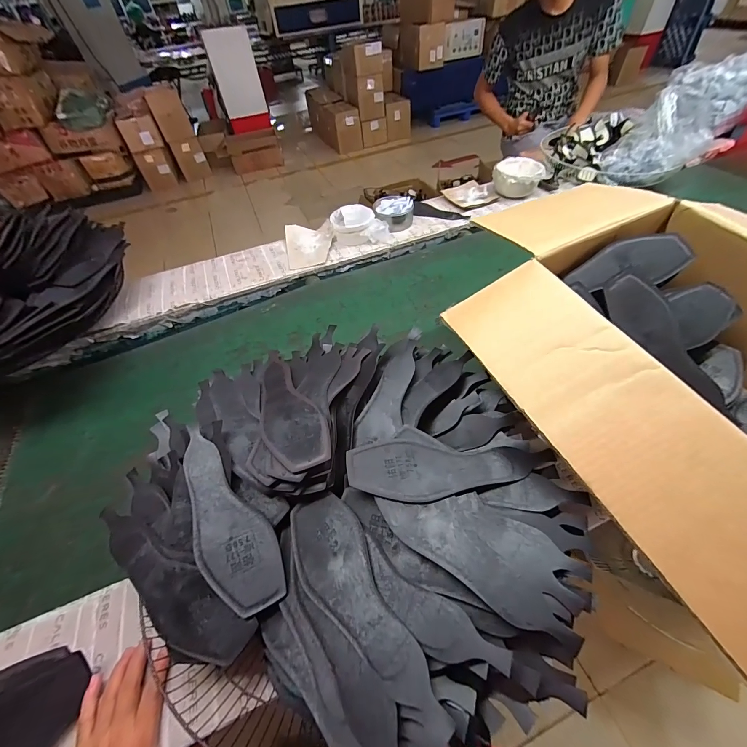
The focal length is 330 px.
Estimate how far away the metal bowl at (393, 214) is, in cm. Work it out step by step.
Edge pixels: (372, 208), (413, 208)
Actual span ≈ 12.3 cm
Apparent span = 413 - 372 = 41 px
Distance from the camera = focal length × actual span / apparent span = 330 × 12.3 / 41 = 99.0 cm
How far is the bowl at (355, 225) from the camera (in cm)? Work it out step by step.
Edge pixels: (329, 219), (374, 219)
Actual span ≈ 13.2 cm
Apparent span = 374 - 329 = 45 px
Distance from the camera = focal length × actual span / apparent span = 330 × 13.2 / 45 = 96.8 cm
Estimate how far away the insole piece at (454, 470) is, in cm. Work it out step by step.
Edge pixels: (347, 457), (532, 471)
Actual span ≈ 21.8 cm
Apparent span = √((532 - 347)² + (471 - 457)²) = 186 px
Distance from the camera = focal length × actual span / apparent span = 330 × 21.8 / 186 = 38.7 cm
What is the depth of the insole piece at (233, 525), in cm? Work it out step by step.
Edge pixels: (185, 450), (282, 597)
Actual span ≈ 20.8 cm
Apparent span = √((282 - 185)² + (597 - 450)²) = 176 px
Distance from the camera = focal length × actual span / apparent span = 330 × 20.8 / 176 = 39.0 cm
